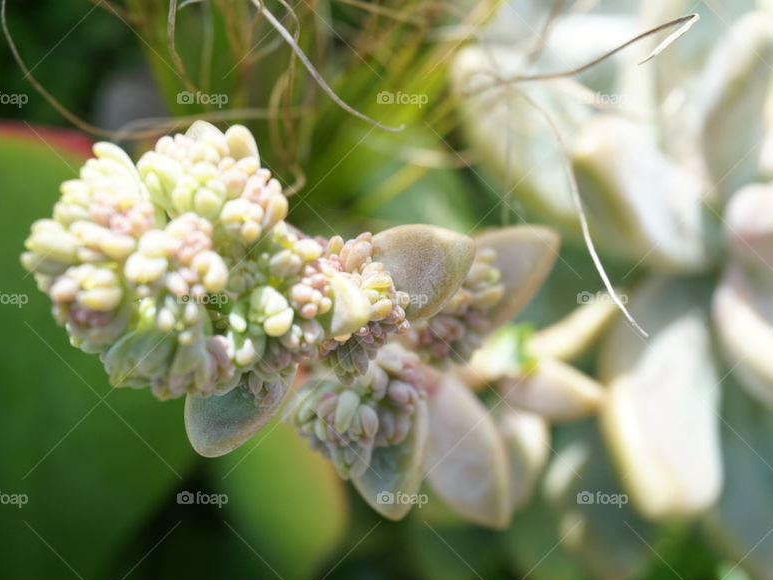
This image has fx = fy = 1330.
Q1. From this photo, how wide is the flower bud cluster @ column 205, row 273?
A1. about 42 mm

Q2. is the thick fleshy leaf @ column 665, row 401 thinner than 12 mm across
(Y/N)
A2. N

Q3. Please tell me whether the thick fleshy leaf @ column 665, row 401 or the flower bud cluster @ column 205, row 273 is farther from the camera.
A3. the thick fleshy leaf

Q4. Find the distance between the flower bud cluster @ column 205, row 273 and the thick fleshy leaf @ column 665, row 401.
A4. about 151 mm

